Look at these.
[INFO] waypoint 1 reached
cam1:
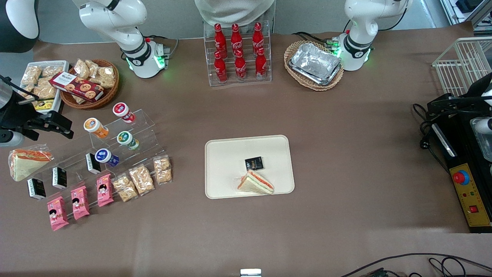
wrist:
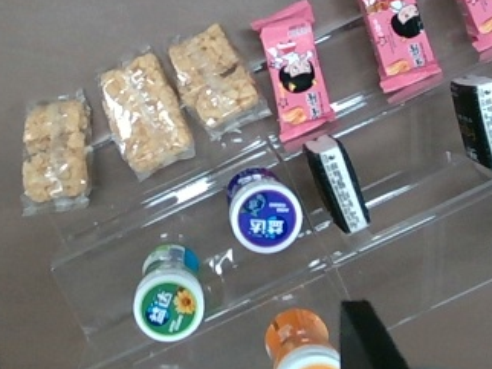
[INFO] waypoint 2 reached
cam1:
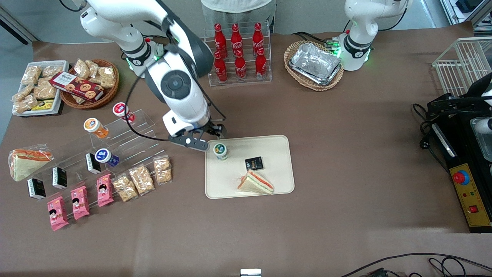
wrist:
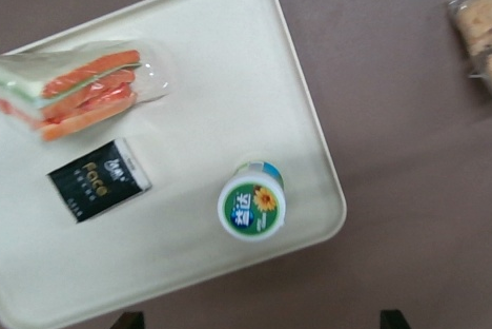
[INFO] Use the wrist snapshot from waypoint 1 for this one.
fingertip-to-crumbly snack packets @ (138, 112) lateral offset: Left 6.3cm.
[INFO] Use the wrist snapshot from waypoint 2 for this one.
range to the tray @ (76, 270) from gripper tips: 34.1cm.
